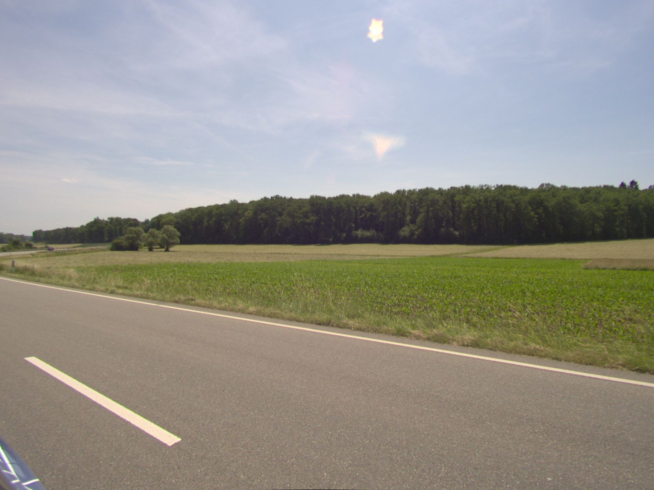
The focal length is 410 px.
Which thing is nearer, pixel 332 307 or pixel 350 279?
pixel 332 307

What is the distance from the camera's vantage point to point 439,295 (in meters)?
21.4

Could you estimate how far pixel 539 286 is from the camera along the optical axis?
81.0ft

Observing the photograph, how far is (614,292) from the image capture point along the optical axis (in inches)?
853

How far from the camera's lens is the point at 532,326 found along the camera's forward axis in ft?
41.2

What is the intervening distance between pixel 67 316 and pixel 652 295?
24251 mm

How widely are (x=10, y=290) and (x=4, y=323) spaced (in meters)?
10.2

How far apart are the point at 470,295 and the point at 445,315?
4.68 metres

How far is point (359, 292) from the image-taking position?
2328 cm

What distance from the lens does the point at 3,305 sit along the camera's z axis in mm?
11829

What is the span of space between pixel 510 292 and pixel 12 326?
2095 cm

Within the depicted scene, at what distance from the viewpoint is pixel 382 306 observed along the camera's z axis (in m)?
17.4

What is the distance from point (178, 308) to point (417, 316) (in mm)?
9533

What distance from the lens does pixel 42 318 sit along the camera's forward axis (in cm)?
928

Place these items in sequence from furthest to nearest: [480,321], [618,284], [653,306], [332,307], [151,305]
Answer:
[618,284], [653,306], [480,321], [151,305], [332,307]

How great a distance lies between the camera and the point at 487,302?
18462 millimetres

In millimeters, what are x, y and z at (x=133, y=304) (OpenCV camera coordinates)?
(-5634, 1682, 11772)

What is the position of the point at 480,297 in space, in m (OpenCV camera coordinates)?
(6.90, 2.32, 18.39)

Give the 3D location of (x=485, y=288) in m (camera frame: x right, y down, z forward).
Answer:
(8.90, 2.41, 23.02)

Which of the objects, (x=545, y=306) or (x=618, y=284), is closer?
(x=545, y=306)

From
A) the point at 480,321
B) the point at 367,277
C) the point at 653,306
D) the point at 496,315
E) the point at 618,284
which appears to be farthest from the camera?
the point at 367,277

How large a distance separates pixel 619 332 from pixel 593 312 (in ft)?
16.2
